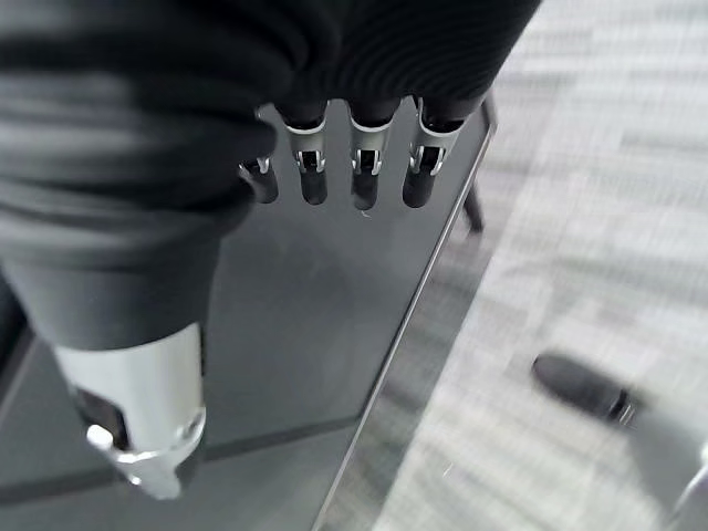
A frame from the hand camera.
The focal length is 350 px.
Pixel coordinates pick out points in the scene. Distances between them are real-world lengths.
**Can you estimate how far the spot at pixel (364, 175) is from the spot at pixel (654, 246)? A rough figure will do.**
Approx. 57 cm.

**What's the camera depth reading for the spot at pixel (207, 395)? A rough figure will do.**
Approx. 24 cm.

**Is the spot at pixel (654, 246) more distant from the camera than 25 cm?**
Yes.

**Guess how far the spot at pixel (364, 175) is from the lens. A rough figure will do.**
Approx. 17 cm.

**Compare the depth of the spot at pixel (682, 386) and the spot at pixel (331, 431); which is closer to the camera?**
The spot at pixel (331, 431).

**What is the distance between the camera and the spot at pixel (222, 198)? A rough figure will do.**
Approx. 7 cm.

